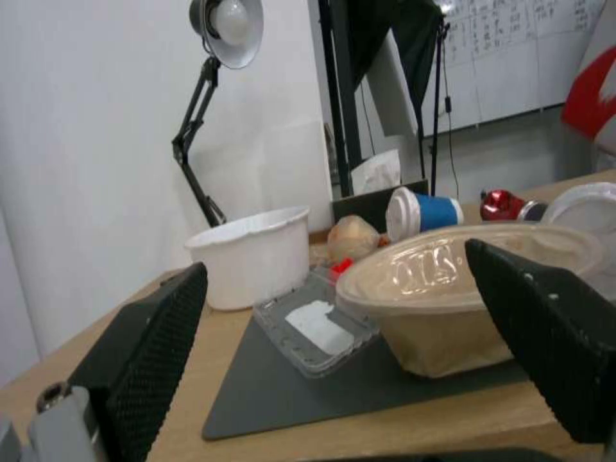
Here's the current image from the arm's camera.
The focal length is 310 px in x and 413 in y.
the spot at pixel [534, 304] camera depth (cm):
8
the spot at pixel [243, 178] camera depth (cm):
85
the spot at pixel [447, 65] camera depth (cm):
248
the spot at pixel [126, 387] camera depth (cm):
7
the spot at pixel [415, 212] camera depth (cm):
53
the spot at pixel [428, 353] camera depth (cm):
24
